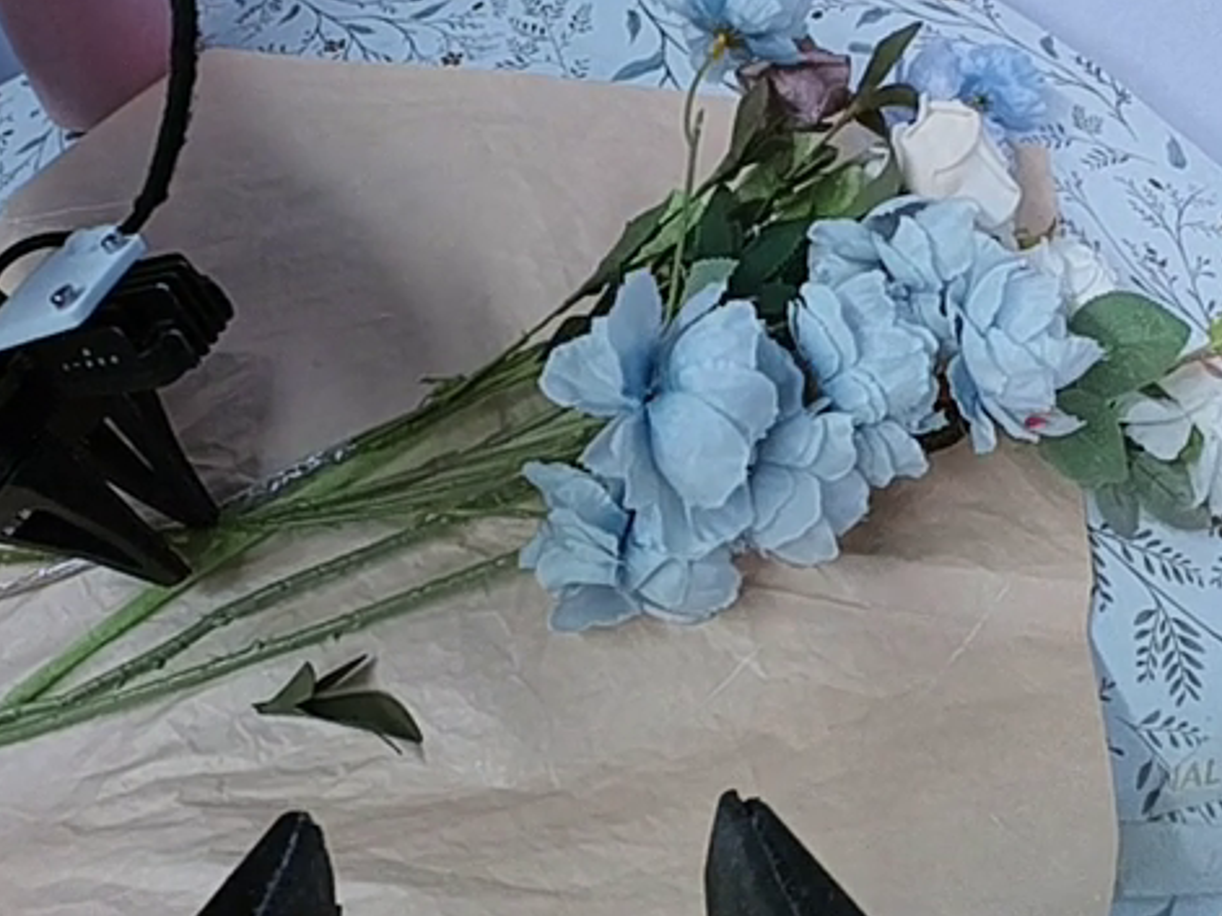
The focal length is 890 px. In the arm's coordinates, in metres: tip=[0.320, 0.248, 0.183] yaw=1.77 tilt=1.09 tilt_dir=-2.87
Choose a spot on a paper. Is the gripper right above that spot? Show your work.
Paper: at (393, 219)
Where the gripper would land: (593, 909)
Gap right in the image: about -0.078 m
Gap up in the image: about 0.303 m
Image right, in the arm's axes = (cos(yaw), sin(yaw)) = (cos(1.77), sin(1.77)) = (-0.198, 0.980)
Image up, in the arm's axes = (-sin(yaw), cos(yaw)) = (-0.980, -0.198)
Move = gap right * image right + gap up * image up = -0.078 * (-0.198, 0.980) + 0.303 * (-0.980, -0.198) = (-0.281, -0.136) m
Goal = tip + move = (0.320, 0.248) + (-0.281, -0.136) = (0.039, 0.112) m
Length of the move = sqrt((-0.281)^2 + (-0.136)^2) = 0.312 m
Lined up (within 0.02 m)? 0.312 >= 0.02, so no
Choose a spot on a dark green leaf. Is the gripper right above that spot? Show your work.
Dark green leaf: at (888, 50)
Where the gripper would land: (593, 909)
Gap right in the image: about 0.151 m
Gap up in the image: about 0.298 m
Image right, in the arm's axes = (cos(yaw), sin(yaw)) = (cos(1.77), sin(1.77)) = (-0.198, 0.980)
Image up, in the arm's axes = (-sin(yaw), cos(yaw)) = (-0.980, -0.198)
Move = gap right * image right + gap up * image up = 0.151 * (-0.198, 0.980) + 0.298 * (-0.980, -0.198) = (-0.322, 0.089) m
Goal = tip + move = (0.320, 0.248) + (-0.322, 0.089) = (-0.002, 0.337) m
Length of the move = sqrt((-0.322)^2 + 0.089^2) = 0.334 m
Lined up (within 0.02 m)? 0.334 >= 0.02, so no
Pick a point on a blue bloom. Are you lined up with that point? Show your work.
Blue bloom: at (681, 390)
Where the gripper would land: (593, 909)
Gap right in the image: about 0.034 m
Gap up in the image: about 0.127 m
Image right, in the arm's axes = (cos(yaw), sin(yaw)) = (cos(1.77), sin(1.77)) = (-0.198, 0.980)
Image up, in the arm's axes = (-sin(yaw), cos(yaw)) = (-0.980, -0.198)
Move = gap right * image right + gap up * image up = 0.034 * (-0.198, 0.980) + 0.127 * (-0.980, -0.198) = (-0.131, 0.008) m
Goal = tip + move = (0.320, 0.248) + (-0.131, 0.008) = (0.189, 0.256) m
Length of the move = sqrt((-0.131)^2 + 0.008^2) = 0.131 m
Lined up (within 0.02 m)? 0.131 >= 0.02, so no
